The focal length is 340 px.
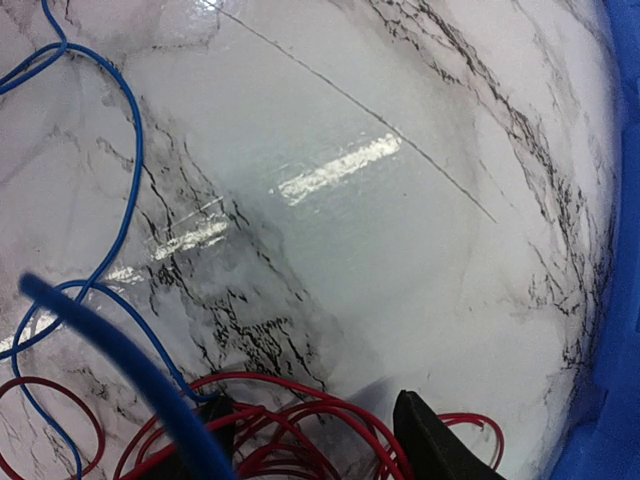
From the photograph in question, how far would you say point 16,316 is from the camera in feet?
0.273

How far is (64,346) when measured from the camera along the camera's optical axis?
3.40 inches

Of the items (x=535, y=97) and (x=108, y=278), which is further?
(x=535, y=97)

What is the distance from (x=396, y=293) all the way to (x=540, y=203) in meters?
0.068

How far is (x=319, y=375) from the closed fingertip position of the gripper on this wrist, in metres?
0.012

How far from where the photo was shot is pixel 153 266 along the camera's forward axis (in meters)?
0.091

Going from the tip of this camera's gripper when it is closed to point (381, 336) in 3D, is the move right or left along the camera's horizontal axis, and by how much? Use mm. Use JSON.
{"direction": "right", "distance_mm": 20}

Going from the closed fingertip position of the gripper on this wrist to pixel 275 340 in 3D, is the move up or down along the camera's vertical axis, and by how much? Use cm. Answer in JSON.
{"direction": "up", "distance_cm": 2.2}

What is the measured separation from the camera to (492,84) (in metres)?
0.105

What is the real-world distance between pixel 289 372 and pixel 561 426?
0.139 m

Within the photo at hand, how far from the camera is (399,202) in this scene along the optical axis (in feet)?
0.331

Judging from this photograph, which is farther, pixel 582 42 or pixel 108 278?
pixel 582 42

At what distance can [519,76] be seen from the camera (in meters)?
0.107

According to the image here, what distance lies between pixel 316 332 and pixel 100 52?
0.111m

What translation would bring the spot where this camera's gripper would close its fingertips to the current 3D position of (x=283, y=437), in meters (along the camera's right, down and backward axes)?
(-0.010, 0.012, -0.004)

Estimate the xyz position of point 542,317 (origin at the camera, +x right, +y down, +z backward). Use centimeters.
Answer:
(9.1, 3.1, -11.2)

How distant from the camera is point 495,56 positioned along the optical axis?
10.5cm

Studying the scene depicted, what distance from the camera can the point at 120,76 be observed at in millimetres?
86

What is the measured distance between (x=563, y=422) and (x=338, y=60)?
0.605ft

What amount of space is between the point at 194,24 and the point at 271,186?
0.058 metres

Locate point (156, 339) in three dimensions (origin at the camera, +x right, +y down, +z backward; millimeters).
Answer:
(-45, 30, -91)

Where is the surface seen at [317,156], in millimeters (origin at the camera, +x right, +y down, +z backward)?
(2, -23, -97)

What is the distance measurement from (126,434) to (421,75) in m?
0.153

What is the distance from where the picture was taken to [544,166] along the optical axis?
0.110m
